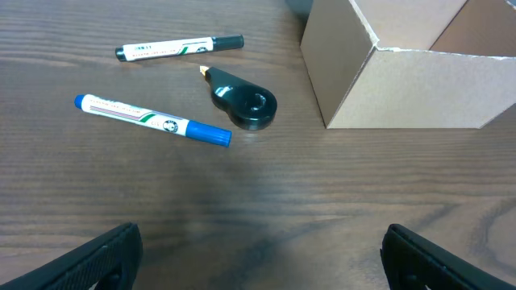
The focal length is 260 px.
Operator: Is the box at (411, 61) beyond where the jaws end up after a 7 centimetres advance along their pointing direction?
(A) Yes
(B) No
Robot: A
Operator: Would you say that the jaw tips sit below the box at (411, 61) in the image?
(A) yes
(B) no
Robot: A
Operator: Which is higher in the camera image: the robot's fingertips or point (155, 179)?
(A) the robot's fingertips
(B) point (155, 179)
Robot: B
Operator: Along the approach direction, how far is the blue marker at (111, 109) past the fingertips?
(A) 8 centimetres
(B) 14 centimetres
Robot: B
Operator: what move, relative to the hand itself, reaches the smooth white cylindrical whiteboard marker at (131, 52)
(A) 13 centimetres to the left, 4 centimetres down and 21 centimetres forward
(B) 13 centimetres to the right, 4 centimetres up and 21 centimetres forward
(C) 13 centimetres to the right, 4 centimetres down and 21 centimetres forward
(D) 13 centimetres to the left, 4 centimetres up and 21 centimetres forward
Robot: D
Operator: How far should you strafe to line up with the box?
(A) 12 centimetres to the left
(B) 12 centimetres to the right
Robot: B
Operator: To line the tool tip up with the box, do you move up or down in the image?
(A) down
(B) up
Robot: B
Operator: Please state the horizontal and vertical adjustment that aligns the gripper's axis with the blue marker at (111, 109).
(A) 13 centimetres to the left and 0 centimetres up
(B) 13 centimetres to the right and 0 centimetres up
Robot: A
